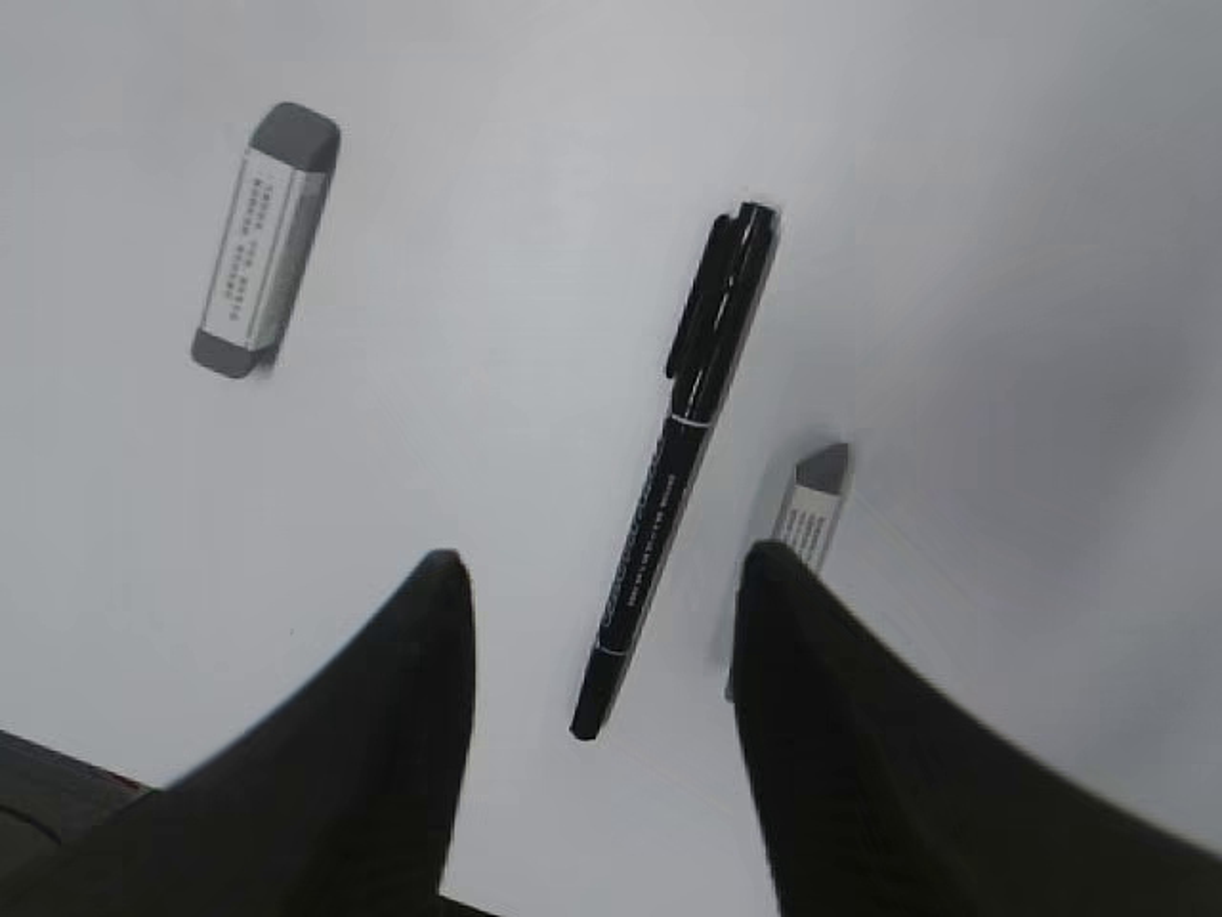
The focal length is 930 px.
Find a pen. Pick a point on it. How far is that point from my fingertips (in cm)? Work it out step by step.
Where the fingertips would meet: pixel (605, 620), depth ≈ 12.1 cm
Pen: pixel (728, 281), depth ≈ 20.1 cm
Forward = object depth − fingertip depth = 20.1 − 12.1 = 8.0 cm
Right of the fingertips ≈ 2.5 cm
Down from the fingertips ≈ -5.6 cm
Distance = √(forward² + right² + down²) = √(8.0² + 2.5² + (-5.6)²) = 10.1 cm
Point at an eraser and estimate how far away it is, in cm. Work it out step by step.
Position in the image: (291, 157)
Edges: (226, 375), (304, 107)
Apparent size = √((304 − 226)² + (375 − 107)²) = 279 px
True size ≈ 6.5 cm
Depth = focal length × true size / apparent size = 930 × 6.5 / 279 = 21.7 cm
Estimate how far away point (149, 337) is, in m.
0.238
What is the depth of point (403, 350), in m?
0.227
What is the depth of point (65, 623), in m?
0.267
